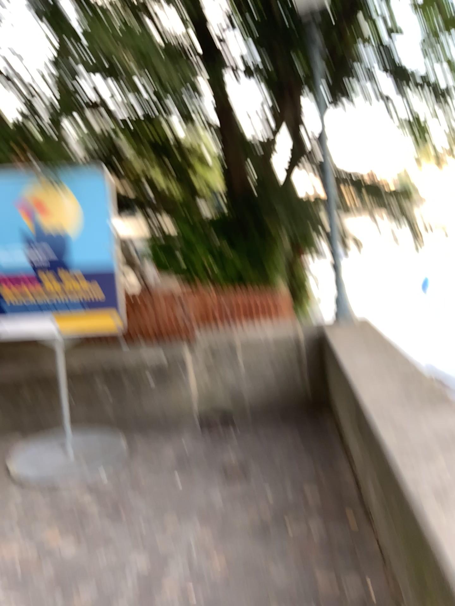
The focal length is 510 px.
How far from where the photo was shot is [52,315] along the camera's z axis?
160 inches

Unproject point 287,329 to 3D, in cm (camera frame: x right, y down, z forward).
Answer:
(52, 25, 453)

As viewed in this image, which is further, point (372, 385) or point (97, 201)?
point (97, 201)

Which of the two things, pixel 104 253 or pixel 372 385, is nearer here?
pixel 372 385

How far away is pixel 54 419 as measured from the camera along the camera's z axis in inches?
181

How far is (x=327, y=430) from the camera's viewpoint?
4.00 m

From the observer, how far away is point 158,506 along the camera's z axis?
3.14 meters

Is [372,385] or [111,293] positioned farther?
[111,293]

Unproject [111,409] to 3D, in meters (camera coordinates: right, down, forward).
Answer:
(-1.07, 1.00, 4.67)

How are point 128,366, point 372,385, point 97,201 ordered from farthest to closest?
1. point 128,366
2. point 97,201
3. point 372,385

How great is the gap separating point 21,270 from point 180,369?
5.22ft

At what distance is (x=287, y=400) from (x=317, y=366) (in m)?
0.42

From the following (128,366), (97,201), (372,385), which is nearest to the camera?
(372,385)

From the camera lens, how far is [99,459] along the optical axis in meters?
3.94

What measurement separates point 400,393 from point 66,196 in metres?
2.86

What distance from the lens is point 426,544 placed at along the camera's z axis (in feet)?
4.69

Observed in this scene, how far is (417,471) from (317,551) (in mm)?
1026

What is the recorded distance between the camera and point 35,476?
373cm

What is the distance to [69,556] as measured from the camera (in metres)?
2.76

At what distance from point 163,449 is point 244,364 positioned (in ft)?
3.41

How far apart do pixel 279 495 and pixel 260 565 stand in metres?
0.65

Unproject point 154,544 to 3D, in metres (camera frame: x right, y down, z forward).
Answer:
(-0.40, 1.32, 2.75)

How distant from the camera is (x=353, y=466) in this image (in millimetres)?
3016
